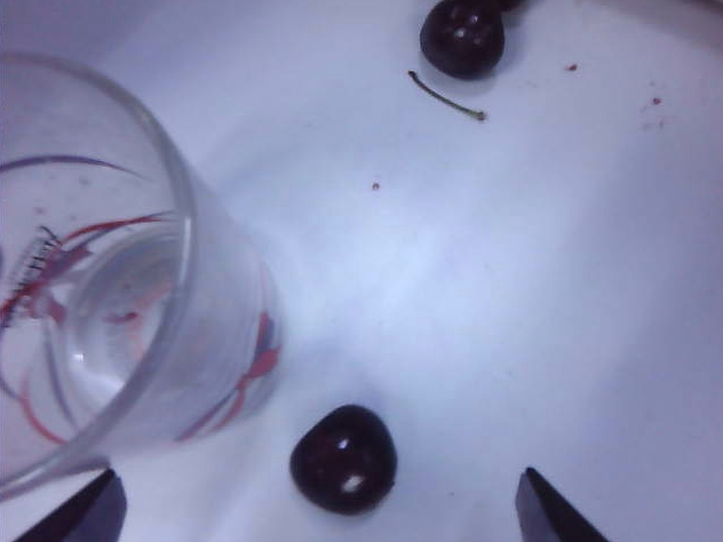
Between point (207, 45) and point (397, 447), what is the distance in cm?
16.3

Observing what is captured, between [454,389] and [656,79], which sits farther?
[656,79]

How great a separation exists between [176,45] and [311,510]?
17.5 cm

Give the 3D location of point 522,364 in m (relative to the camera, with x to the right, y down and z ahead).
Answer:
(0.051, 0.030, 0.166)

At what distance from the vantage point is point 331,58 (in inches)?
7.75

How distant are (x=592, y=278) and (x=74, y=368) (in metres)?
0.17

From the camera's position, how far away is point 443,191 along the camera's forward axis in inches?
7.14

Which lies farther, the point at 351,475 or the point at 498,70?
the point at 498,70

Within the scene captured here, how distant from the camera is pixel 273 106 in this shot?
194 mm

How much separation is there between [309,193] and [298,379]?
0.211ft

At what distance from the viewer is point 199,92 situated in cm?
19.7

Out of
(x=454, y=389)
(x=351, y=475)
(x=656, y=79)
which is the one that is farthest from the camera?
(x=656, y=79)

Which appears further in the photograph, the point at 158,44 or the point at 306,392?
the point at 158,44

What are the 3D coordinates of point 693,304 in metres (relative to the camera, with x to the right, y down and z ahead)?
(0.107, 0.011, 0.167)

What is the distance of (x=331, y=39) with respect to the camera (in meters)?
0.20

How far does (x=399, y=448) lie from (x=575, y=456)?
0.05 metres

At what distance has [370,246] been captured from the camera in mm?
178

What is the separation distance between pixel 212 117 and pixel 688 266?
0.17m

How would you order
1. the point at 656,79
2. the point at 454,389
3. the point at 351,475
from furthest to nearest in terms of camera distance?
the point at 656,79 → the point at 454,389 → the point at 351,475

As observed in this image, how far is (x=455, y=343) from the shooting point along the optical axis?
0.17 m

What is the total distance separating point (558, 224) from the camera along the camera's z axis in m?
0.18

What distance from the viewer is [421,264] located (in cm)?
17.6

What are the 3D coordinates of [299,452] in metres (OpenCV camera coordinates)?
(-0.017, 0.050, 0.145)
